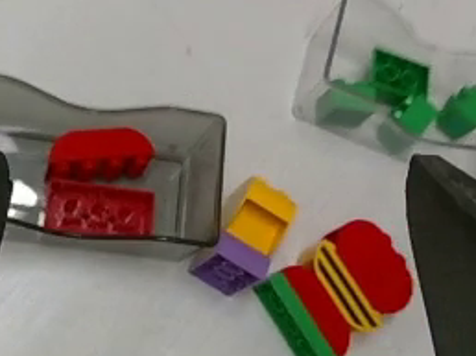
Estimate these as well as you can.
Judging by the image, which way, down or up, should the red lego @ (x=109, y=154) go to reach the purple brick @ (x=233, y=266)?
Down
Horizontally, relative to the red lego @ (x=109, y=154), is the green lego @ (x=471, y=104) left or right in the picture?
Right
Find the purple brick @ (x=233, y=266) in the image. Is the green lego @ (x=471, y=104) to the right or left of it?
Right
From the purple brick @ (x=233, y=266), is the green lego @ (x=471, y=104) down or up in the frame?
Up
